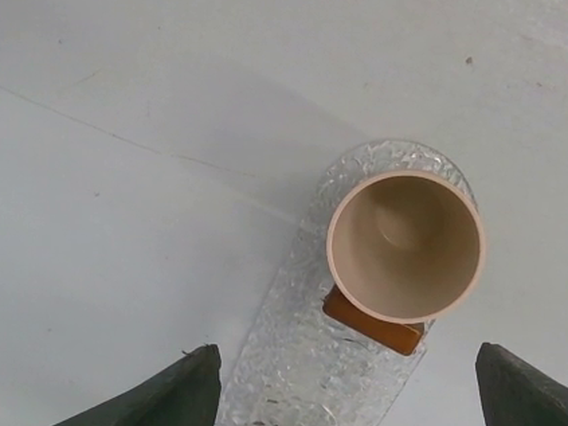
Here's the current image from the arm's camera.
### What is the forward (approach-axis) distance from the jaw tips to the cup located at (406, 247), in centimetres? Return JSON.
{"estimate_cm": 17.0}

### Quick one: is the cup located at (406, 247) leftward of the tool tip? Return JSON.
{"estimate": false}

